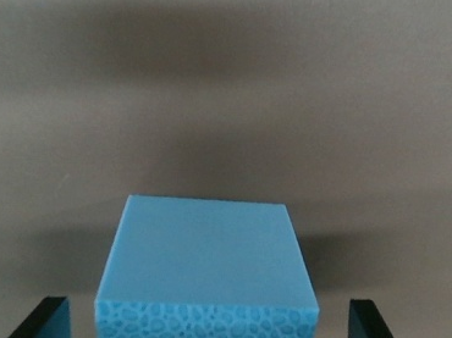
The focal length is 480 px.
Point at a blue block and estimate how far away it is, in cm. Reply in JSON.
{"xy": [208, 308], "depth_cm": 12.6}
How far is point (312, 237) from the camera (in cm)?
19.0
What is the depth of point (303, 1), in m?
0.16
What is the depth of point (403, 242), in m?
0.19
